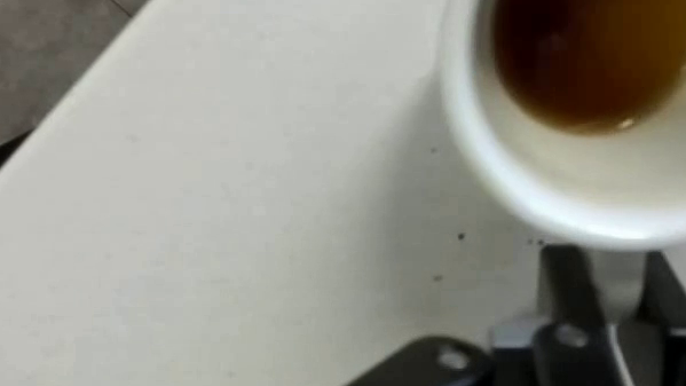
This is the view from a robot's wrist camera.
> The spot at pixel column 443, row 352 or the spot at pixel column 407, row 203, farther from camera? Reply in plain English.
Comparing how far the spot at pixel column 443, row 352 and the spot at pixel column 407, row 203 are from the camera, the farther is the spot at pixel column 407, row 203.
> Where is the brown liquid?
The brown liquid is inside the white cup.
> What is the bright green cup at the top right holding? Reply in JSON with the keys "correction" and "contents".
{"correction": "the cup is white, not bright green", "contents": "brown liquid"}
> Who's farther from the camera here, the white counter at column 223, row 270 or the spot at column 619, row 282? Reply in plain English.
Comparing the white counter at column 223, row 270 with the spot at column 619, row 282, the object at greater depth is the white counter.
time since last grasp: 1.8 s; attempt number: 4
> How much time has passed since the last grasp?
It has been 1.8 s since the last grasp.
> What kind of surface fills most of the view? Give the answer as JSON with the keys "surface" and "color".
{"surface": "tabletop", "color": "white"}
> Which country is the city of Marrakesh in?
Morocco
